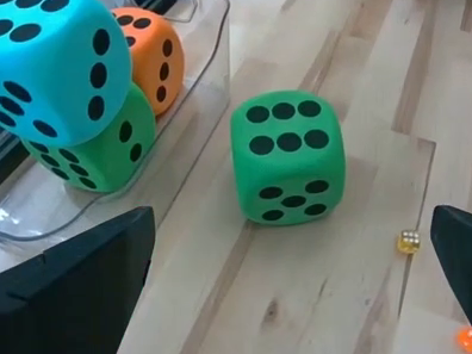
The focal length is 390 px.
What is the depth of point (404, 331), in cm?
26.2
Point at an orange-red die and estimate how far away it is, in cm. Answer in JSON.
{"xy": [153, 39], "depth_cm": 34.5}
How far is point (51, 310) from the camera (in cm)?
6.2
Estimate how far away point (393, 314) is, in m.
0.270
